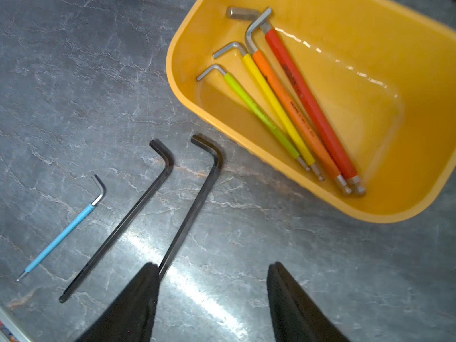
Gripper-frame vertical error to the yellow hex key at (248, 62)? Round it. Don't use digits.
Up: nine centimetres
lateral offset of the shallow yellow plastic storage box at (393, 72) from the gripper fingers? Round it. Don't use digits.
Right: eighteen centimetres
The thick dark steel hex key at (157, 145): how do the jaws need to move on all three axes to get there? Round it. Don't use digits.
Left: seven centimetres, then up: one centimetre, then forward: sixteen centimetres
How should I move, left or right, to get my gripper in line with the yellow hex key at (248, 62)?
Right
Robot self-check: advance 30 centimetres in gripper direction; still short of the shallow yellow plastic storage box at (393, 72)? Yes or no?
No
